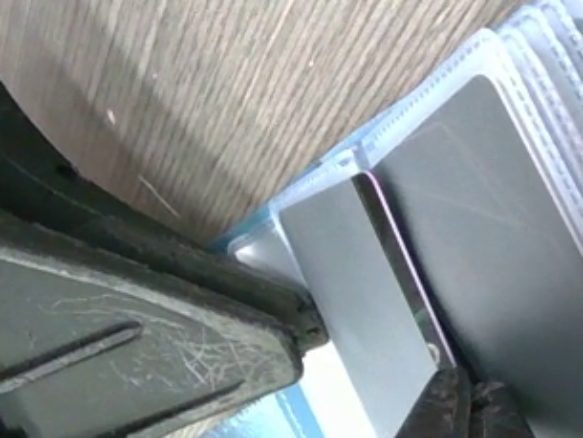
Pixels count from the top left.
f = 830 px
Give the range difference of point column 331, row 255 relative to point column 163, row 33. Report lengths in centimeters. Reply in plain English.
That's about -4.3 centimetres.
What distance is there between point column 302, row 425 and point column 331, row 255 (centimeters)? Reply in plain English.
~6.8 centimetres
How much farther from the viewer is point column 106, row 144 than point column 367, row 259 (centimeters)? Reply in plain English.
Point column 106, row 144 is 9.2 centimetres farther back.
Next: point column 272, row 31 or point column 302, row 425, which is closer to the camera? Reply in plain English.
The closer one is point column 272, row 31.
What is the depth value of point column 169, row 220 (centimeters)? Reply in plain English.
23.9 centimetres.
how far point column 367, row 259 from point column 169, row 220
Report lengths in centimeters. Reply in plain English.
I get 9.4 centimetres.
